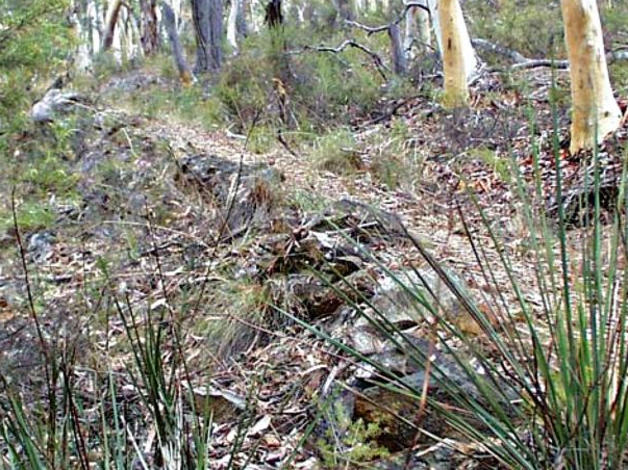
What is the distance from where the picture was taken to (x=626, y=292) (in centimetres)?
130

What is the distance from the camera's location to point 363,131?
6.86m

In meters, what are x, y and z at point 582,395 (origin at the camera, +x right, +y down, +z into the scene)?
(0.51, 0.30, 1.31)

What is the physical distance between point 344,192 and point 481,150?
1429mm

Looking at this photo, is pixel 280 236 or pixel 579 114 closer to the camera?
pixel 280 236

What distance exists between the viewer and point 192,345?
2826 millimetres

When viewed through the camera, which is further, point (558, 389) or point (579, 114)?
point (579, 114)

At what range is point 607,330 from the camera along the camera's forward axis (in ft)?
4.92

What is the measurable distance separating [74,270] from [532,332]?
3.26 metres

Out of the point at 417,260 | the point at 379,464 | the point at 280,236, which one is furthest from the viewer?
the point at 280,236

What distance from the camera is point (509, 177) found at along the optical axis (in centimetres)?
373

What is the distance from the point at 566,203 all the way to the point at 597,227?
302 cm

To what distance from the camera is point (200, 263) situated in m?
3.48

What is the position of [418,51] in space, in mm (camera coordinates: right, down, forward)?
(1381, -2441, 9149)

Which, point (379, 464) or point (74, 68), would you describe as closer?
point (379, 464)

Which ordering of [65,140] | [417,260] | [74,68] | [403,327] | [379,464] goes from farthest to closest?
[74,68] > [65,140] > [417,260] > [403,327] > [379,464]

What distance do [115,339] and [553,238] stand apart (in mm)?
2163

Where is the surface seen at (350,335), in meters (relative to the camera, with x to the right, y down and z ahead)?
(0.13, 0.37, 2.51)

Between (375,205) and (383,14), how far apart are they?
30.6 ft

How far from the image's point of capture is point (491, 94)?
6728 millimetres

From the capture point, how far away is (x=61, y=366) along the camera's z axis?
5.14 ft

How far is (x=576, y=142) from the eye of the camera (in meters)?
4.98

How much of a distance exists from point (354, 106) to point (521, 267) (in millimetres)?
4700
